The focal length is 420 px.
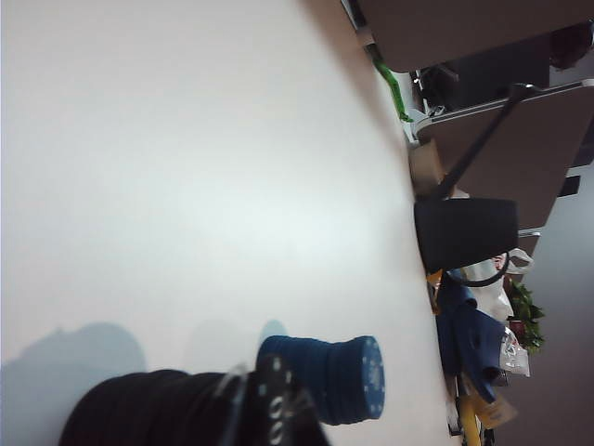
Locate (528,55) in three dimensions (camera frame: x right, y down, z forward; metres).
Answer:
(0.541, -0.409, 1.025)

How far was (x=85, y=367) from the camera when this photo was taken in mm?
127

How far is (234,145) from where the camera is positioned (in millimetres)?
229

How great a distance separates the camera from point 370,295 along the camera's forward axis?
429mm

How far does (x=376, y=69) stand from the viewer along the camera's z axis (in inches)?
26.59

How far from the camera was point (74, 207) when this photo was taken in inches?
5.23

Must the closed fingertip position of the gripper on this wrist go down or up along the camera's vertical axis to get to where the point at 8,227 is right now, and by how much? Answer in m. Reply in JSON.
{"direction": "up", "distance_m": 0.037}

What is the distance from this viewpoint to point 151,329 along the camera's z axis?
0.505ft

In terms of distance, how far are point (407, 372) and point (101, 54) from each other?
1.601ft

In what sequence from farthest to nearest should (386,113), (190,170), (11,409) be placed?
(386,113), (190,170), (11,409)

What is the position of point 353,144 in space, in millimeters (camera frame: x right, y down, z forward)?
(53, -88, 466)

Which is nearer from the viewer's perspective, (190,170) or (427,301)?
(190,170)

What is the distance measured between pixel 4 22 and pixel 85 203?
0.056 m

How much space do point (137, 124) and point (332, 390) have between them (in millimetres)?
144

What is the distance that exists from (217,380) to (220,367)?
82 mm

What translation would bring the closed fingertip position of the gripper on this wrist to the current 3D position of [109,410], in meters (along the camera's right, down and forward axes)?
(-0.044, 0.012, 0.020)

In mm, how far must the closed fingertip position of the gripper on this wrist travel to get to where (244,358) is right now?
115

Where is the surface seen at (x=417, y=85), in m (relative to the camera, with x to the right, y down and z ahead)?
(0.334, -0.414, 1.257)

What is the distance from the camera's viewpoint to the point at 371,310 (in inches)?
16.67

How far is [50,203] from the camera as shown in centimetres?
12.6

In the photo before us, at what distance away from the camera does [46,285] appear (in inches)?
4.75

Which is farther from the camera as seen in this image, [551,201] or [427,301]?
[551,201]

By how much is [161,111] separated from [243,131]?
68mm

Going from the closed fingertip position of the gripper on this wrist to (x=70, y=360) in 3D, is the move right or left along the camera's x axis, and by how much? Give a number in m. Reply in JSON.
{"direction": "left", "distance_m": 0.059}

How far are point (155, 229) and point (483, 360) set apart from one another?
76.7 cm

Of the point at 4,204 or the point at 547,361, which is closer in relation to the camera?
the point at 4,204

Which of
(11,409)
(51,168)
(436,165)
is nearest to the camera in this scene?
(11,409)
